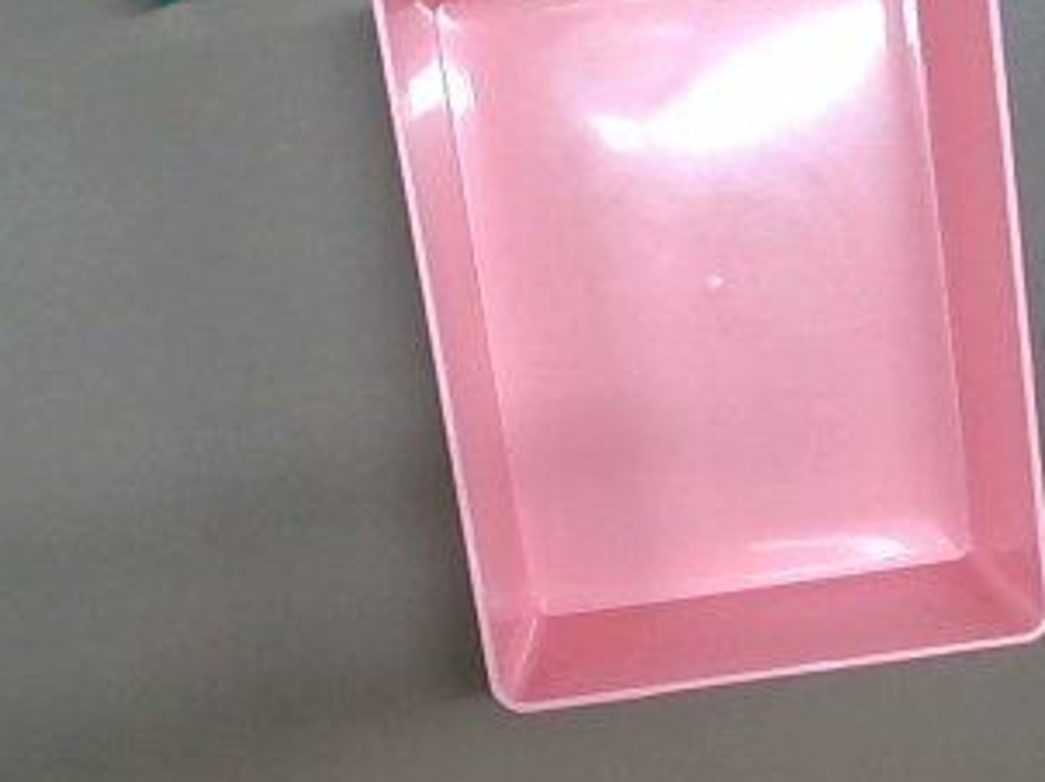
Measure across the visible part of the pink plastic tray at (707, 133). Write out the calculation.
Physical size ≈ 24.6 cm
Edges: (430, 324), (1016, 240)
Size in pixels = sqrt((1016 - 430)^2 + (324 - 240)^2) = 592 px
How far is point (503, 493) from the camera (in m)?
0.631
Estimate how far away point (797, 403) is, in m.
0.645
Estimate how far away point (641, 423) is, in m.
0.648
